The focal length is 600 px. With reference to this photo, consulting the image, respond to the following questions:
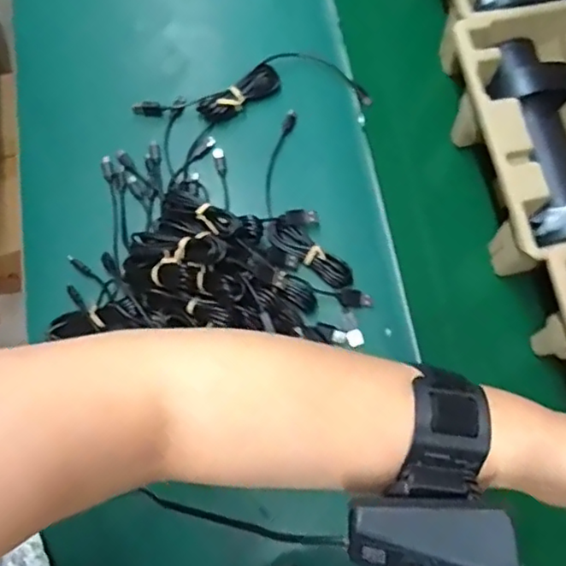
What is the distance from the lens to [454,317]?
0.63m

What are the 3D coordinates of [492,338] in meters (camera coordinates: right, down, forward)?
(0.219, 0.057, 0.622)

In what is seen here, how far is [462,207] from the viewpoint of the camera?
61.9 cm

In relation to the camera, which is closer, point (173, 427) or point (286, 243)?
point (173, 427)

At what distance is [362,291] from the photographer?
1.836ft

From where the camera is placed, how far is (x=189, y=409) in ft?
0.82

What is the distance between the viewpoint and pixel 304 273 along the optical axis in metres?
0.56

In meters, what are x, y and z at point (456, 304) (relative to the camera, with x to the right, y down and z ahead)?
(0.184, 0.023, 0.630)

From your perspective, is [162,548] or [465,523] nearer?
[465,523]

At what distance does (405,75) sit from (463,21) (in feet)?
0.50

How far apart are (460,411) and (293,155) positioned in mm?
384

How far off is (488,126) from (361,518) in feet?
1.18

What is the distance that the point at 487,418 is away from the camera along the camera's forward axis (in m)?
0.27

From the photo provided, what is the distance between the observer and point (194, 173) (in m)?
0.59

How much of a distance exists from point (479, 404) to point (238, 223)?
0.31 meters

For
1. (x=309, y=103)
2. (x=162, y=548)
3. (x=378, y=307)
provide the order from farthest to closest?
(x=309, y=103) > (x=378, y=307) > (x=162, y=548)

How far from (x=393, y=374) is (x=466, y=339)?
381 millimetres

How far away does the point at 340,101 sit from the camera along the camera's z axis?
0.61 meters

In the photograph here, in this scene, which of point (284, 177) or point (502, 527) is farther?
point (284, 177)

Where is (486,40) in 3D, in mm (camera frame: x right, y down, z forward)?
(186, -222, 536)

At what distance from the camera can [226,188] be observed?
1.929 feet

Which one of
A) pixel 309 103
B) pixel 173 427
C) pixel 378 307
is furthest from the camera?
pixel 309 103

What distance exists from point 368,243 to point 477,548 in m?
0.35
